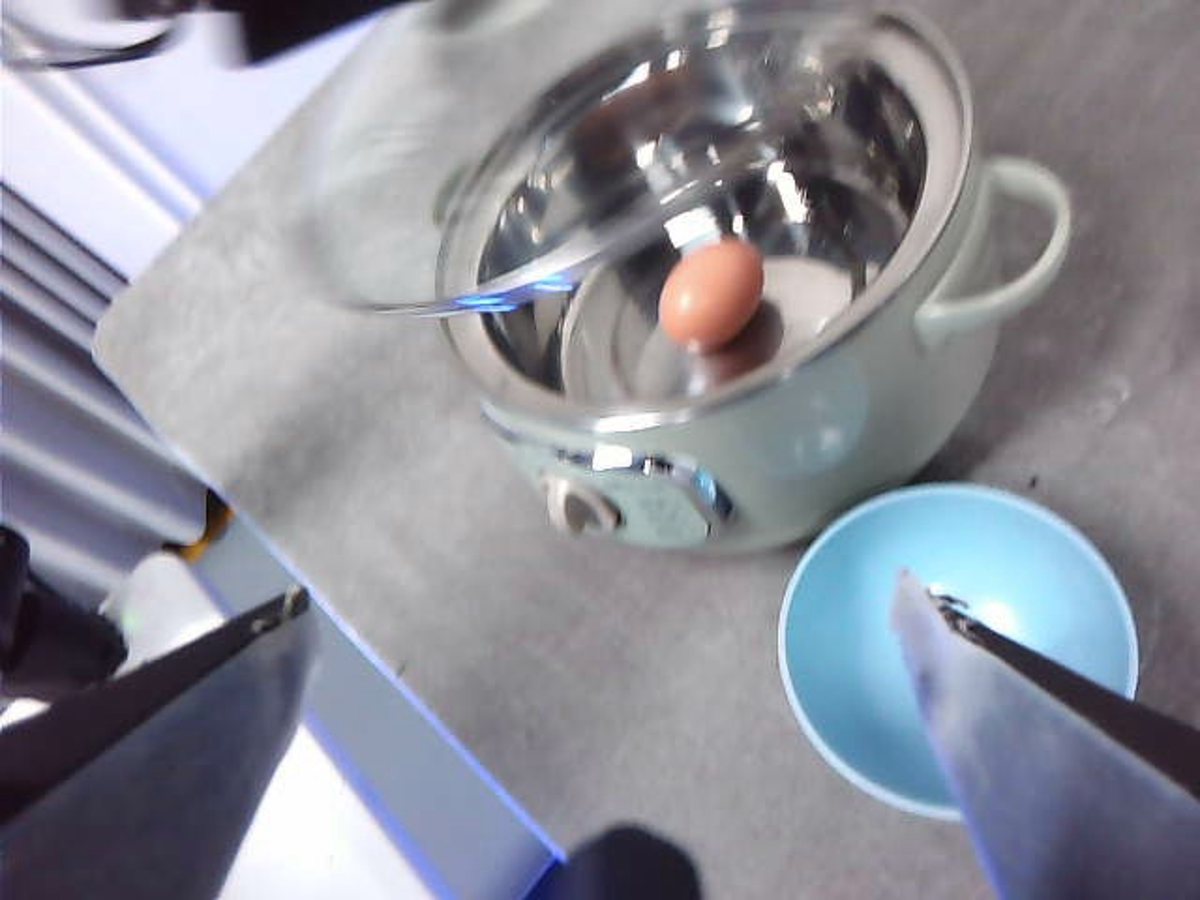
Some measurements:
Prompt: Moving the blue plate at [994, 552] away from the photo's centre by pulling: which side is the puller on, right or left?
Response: right

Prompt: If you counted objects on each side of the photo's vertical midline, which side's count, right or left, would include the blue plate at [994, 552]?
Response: right

